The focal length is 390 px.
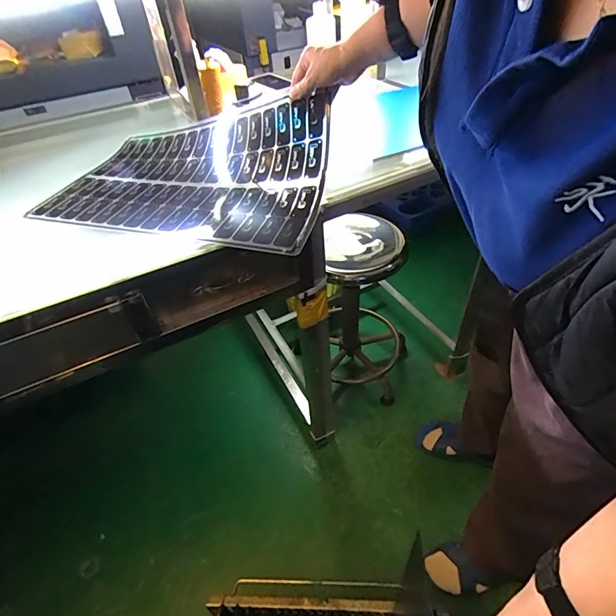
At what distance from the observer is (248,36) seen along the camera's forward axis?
2031 mm

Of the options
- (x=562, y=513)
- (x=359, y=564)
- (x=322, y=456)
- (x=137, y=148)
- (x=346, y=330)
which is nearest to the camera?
(x=562, y=513)

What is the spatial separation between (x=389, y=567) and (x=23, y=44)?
2935 millimetres

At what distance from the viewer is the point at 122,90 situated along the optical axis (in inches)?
77.61

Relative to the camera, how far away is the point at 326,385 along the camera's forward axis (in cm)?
97.9

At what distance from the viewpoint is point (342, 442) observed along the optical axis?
1.141m

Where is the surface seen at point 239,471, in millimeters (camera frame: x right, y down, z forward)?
(-204, 486, 1160)

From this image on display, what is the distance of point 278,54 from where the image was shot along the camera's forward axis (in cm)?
216.1

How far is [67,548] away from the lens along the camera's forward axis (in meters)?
1.000

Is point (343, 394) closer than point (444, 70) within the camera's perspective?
No

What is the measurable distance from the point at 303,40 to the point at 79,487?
99.46 inches

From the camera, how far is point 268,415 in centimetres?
127.7

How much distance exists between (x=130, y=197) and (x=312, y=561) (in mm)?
911

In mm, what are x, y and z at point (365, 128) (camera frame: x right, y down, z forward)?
(170, -527, 1144)

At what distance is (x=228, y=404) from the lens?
1.274 meters

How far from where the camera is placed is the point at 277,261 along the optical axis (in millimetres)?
648

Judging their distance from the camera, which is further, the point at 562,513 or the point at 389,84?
the point at 389,84

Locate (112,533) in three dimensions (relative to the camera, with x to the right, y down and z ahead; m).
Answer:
(-0.518, 0.599, 1.035)

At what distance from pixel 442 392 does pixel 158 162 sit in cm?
104.1

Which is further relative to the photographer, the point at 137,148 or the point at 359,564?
the point at 359,564

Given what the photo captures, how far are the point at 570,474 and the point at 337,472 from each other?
0.706m

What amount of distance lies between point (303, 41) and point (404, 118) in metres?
1.623

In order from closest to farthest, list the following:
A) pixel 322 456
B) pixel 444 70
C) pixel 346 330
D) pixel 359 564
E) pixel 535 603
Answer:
pixel 444 70 < pixel 535 603 < pixel 359 564 < pixel 322 456 < pixel 346 330
